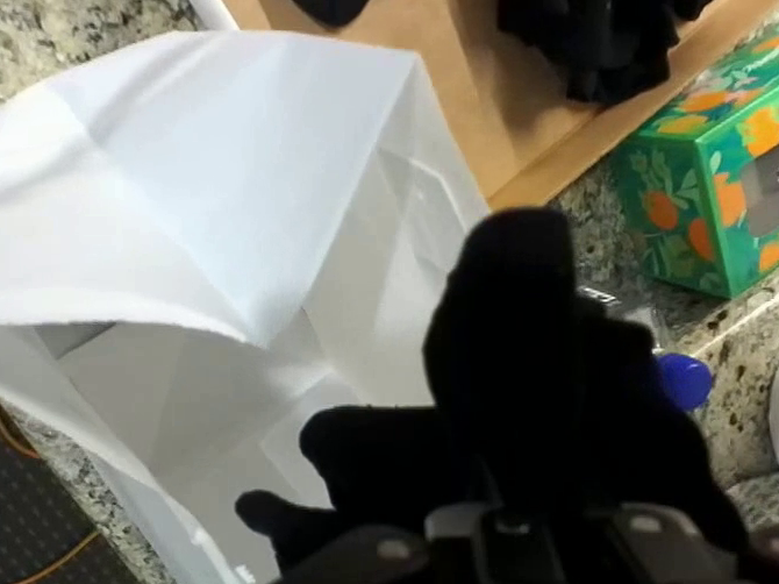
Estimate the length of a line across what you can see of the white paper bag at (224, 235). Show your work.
Physical span: about 11.2 cm
Endpoints: (40, 419), (407, 53)
Span in pixels = sqrt((407 - 40)^2 + (419 - 53)^2) = 518 px
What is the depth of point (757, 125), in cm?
54.5
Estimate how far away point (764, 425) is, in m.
0.606
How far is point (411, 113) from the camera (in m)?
0.201
